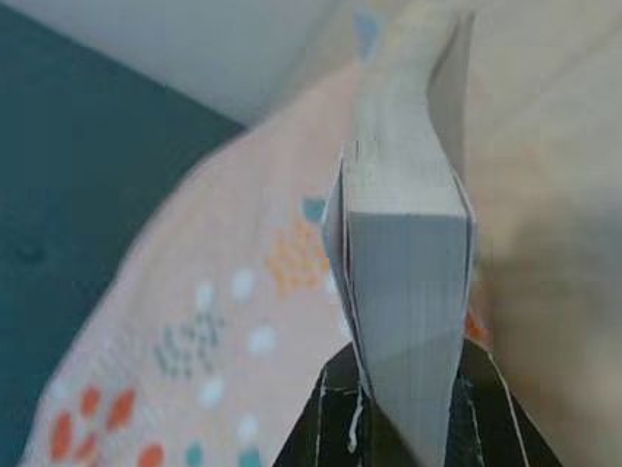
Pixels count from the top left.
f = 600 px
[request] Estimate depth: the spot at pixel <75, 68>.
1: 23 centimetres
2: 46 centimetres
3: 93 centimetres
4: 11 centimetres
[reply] 3
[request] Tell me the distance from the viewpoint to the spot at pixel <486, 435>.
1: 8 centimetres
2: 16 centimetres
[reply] 1
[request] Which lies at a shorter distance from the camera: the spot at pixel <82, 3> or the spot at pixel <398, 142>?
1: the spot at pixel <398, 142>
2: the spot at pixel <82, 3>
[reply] 1
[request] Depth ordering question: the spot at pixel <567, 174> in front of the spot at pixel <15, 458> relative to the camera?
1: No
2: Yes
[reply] 2
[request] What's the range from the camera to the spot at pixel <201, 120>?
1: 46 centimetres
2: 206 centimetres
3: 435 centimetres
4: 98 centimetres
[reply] 4
